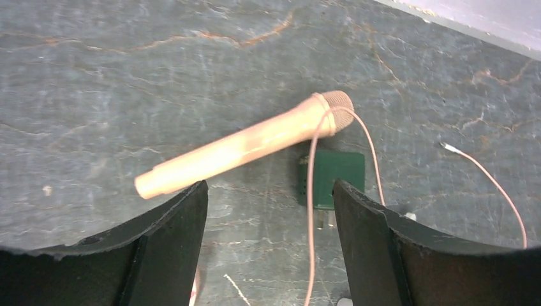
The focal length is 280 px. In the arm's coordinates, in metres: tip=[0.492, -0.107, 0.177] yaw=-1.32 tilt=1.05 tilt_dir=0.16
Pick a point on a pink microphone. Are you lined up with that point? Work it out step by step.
Pink microphone: pixel (242, 145)
Where the gripper would land if lowered straight down: (250, 193)
Gap right in the image ≈ -0.011 m
Gap up in the image ≈ 0.046 m
Image right, in the arm's axes = (cos(yaw), sin(yaw)) = (cos(-1.32), sin(-1.32)) = (0.248, -0.969)
Image up, in the arm's axes = (-sin(yaw), cos(yaw)) = (0.969, 0.248)
Move = gap right × image right + gap up × image up = -0.011 × (0.248, -0.969) + 0.046 × (0.969, 0.248) = (0.042, 0.022) m
Target = tip + move = (0.492, -0.107) + (0.042, 0.022) = (0.534, -0.085) m
Length of the move = √(0.042² + 0.022²) = 0.047 m
Lined up (within 0.02 m)? 0.047 ≥ 0.02, so no
